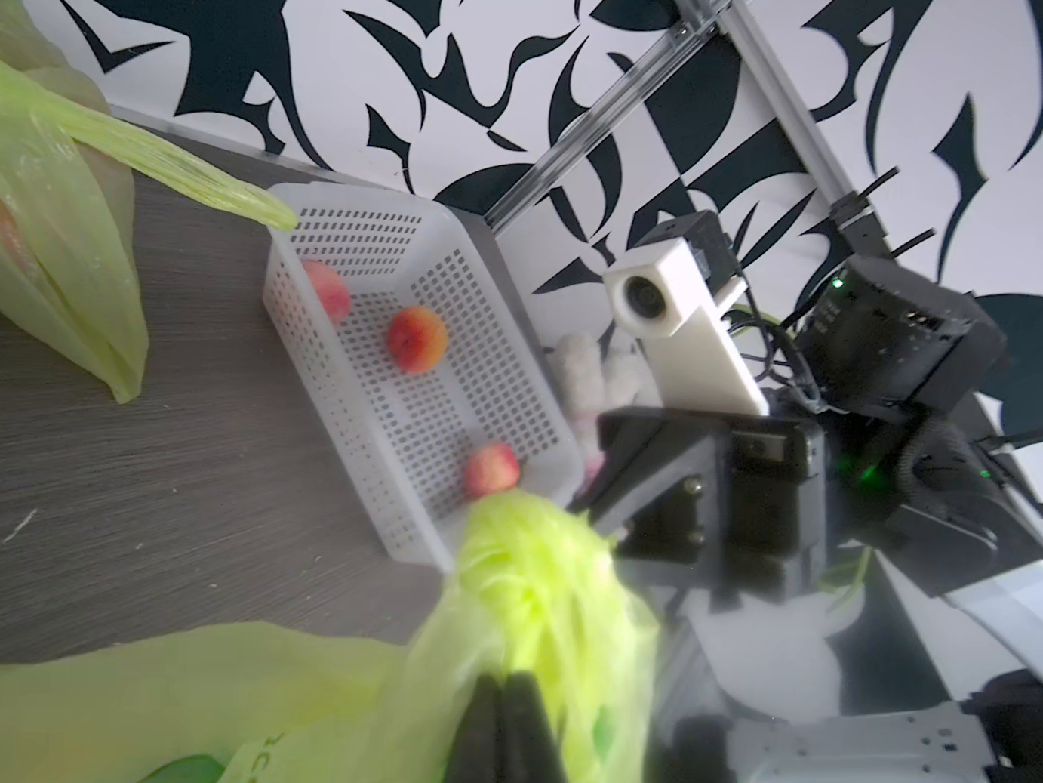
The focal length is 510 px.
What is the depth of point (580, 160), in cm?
85.4
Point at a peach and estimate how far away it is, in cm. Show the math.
Pixel: (416, 330)
Edge pixels: (390, 353), (445, 326)
Apparent size = sqrt((445 - 390)**2 + (353 - 326)**2) = 61 px
True size ~ 6.6 cm
Depth = focal length * true size / apparent size = 510 * 6.6 / 61 = 55.2 cm
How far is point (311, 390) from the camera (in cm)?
47.1
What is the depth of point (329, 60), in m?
0.546
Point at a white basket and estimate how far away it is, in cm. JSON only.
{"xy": [406, 424], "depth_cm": 55.5}
